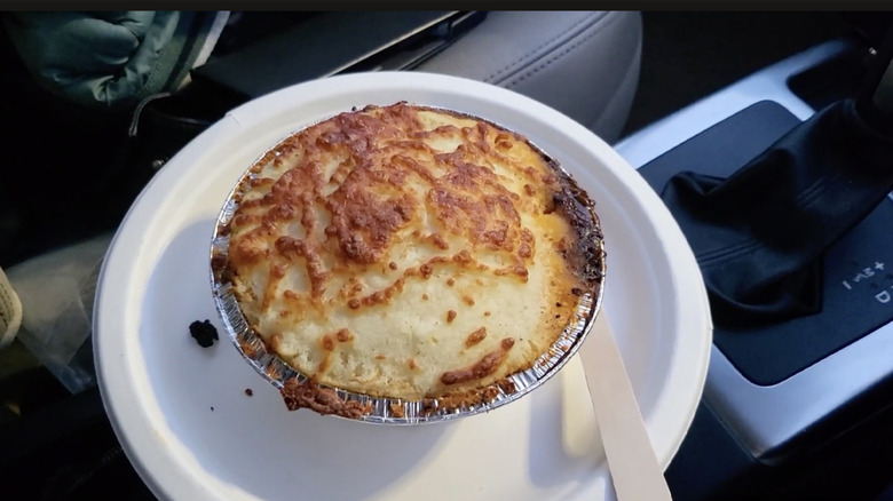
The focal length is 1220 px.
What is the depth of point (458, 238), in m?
0.424
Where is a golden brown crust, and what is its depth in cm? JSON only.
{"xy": [416, 247], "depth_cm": 42.5}
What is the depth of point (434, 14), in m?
0.554
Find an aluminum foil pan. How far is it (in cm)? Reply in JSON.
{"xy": [396, 405], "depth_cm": 40.9}
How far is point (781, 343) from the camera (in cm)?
50.3
